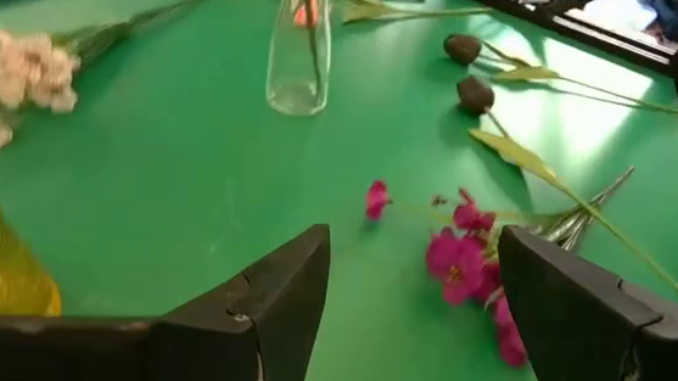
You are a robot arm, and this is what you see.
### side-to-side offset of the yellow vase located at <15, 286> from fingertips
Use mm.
171 left

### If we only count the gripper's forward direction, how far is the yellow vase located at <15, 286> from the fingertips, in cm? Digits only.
5.3

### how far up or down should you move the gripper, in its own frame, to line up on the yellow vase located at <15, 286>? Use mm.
54 down

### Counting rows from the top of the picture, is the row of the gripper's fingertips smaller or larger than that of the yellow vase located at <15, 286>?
smaller

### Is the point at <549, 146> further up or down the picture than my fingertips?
up

